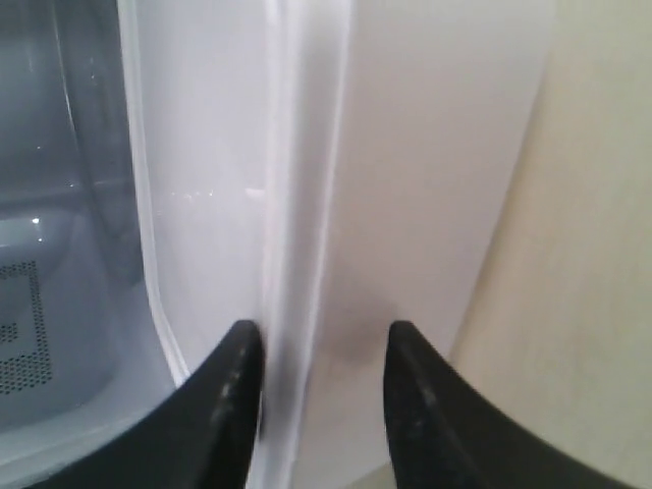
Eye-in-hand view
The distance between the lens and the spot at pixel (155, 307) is 9.5 inches.
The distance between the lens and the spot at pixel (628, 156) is 4.1 inches.
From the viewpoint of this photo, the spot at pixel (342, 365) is 3.7 inches away.
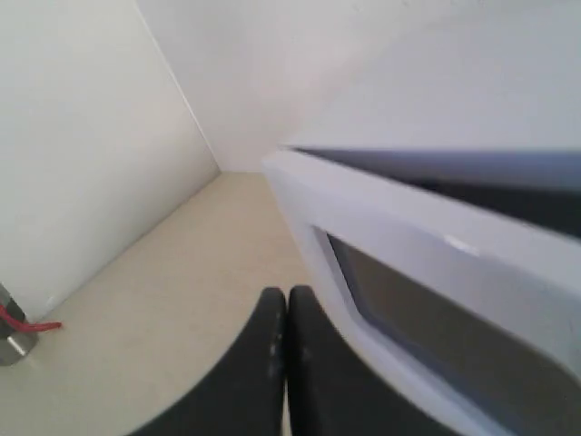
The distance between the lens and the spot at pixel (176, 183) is 40.7 inches.
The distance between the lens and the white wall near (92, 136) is 34.9 inches.
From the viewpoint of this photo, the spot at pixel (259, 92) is 33.7 inches away.
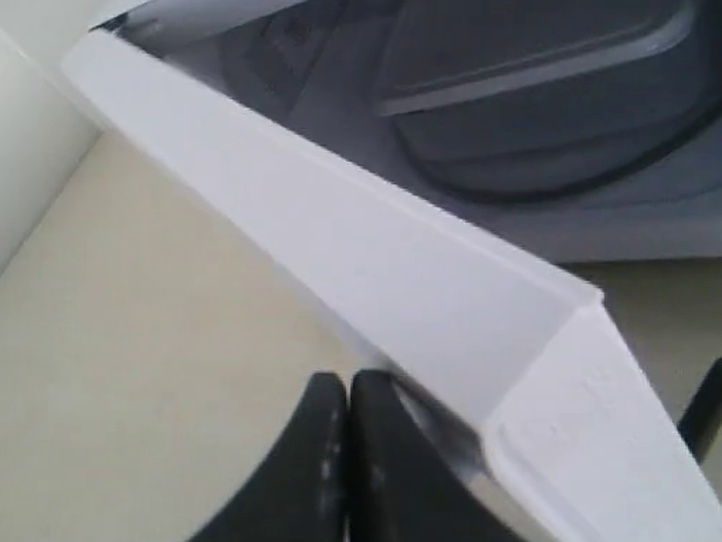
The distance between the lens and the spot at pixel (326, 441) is 3.6 inches.
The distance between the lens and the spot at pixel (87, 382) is 25.2 inches.
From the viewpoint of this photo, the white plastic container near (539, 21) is 16.3 inches away.
